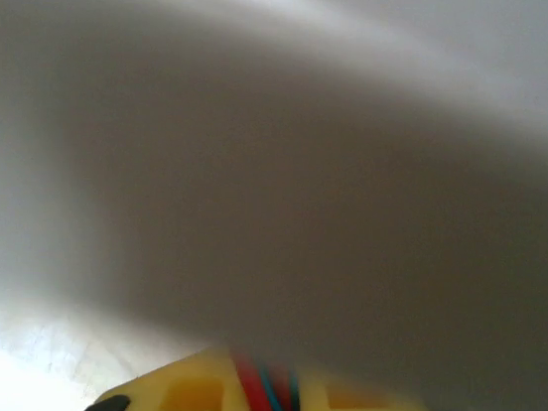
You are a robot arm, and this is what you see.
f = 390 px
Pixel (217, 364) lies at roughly 2.9in from the camera.
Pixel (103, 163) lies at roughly 3.7in from the camera.
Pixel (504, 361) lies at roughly 3.9in from the camera.
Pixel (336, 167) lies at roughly 3.8in from the camera.
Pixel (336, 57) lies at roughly 3.8in from the camera.
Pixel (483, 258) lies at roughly 3.8in from the camera.
